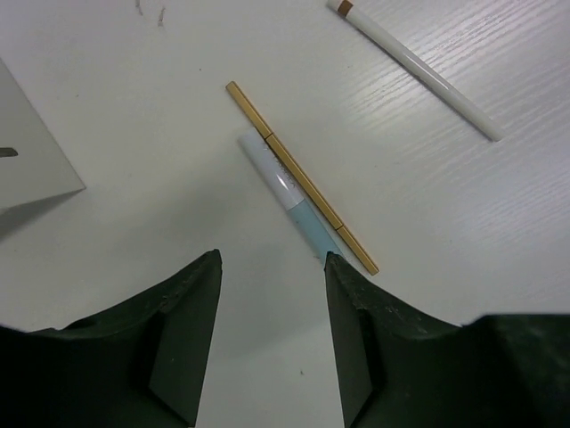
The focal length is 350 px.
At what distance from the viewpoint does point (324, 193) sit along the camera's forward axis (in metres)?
0.225

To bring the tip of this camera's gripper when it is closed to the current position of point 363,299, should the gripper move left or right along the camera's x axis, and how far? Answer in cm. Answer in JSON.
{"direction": "right", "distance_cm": 2.7}

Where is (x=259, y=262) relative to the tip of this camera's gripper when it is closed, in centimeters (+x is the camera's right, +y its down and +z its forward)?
(-1.3, 1.5, 9.3)

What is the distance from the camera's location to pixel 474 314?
0.761ft

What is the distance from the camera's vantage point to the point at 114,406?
66mm

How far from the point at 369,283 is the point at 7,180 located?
0.671ft

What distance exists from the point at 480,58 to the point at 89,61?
9.41 inches

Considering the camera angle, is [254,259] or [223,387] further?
[223,387]

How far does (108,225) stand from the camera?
250mm

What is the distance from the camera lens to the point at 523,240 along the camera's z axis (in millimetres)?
216

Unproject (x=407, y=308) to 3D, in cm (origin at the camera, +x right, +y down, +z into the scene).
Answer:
(2.9, 2.3, 8.6)

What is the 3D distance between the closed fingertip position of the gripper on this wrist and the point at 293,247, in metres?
0.088

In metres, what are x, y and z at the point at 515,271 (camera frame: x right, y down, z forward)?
(0.145, 0.036, 0.222)

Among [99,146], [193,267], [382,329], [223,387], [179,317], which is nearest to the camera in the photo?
[382,329]

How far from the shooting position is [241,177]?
0.753ft

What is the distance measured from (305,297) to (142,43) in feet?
0.646

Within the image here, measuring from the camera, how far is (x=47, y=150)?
0.749 feet

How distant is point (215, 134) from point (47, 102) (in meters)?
0.119

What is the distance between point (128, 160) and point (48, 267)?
112mm

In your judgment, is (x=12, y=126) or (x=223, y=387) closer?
(x=12, y=126)

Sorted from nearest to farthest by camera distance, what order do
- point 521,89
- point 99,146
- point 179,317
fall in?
point 179,317 → point 521,89 → point 99,146

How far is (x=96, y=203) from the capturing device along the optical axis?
0.812 ft

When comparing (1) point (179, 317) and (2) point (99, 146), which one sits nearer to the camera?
(1) point (179, 317)

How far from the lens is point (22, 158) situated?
20.8cm

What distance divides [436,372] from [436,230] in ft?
0.622

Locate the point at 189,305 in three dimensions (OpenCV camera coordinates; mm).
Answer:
(-30, 28, 106)

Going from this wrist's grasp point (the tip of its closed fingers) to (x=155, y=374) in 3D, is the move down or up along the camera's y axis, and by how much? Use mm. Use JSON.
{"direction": "down", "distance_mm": 18}
